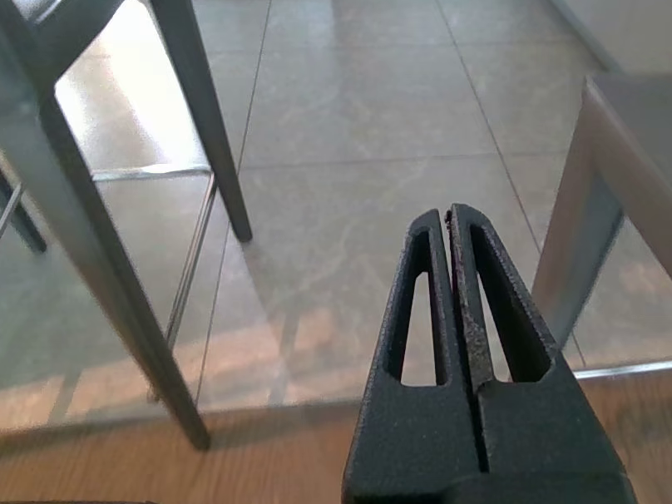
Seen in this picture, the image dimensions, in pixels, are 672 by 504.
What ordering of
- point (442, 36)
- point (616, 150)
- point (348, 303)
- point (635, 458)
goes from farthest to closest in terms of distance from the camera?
1. point (442, 36)
2. point (348, 303)
3. point (635, 458)
4. point (616, 150)

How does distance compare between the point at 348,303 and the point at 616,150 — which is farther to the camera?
the point at 348,303

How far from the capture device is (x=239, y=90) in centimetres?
154.7

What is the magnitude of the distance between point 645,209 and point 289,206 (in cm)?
92.8

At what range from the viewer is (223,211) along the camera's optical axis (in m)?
1.168

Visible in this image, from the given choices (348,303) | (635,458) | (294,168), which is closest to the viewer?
(635,458)

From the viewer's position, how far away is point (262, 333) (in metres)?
0.932

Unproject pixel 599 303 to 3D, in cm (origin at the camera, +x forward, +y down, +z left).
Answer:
(90.6, 9.4, -47.2)

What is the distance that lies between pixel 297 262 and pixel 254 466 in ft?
1.289

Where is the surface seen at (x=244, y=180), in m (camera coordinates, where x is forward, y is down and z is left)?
(1.247, -0.164, 0.200)

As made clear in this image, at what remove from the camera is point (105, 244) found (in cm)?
52.3

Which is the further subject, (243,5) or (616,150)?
(243,5)

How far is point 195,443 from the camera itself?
2.565 feet

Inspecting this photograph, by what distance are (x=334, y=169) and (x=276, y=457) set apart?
680 mm

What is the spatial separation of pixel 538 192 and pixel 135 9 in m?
1.603

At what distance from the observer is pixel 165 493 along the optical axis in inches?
29.87

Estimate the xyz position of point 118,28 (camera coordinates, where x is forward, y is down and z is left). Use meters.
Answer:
(1.874, -0.746, 0.716)

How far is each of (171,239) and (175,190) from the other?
163mm

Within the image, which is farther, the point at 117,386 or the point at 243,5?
the point at 243,5

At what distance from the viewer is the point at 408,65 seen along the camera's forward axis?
1.598 meters

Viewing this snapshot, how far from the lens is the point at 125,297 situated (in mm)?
565

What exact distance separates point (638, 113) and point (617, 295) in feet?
2.342

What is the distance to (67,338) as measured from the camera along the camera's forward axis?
0.958m
